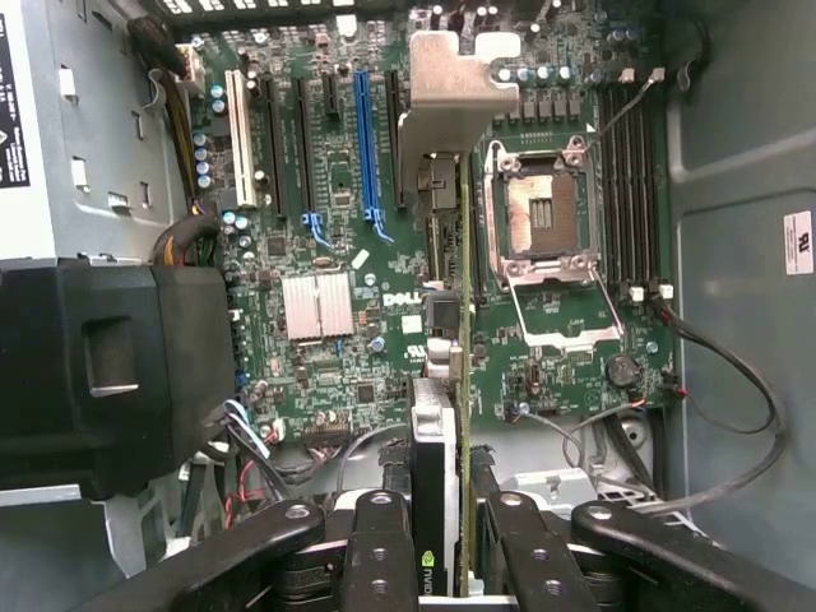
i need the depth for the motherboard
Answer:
That's 13.6 in.
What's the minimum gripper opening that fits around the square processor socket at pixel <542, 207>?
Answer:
Close to 1.9 in.
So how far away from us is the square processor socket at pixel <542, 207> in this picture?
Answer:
I'd say 13.6 in.
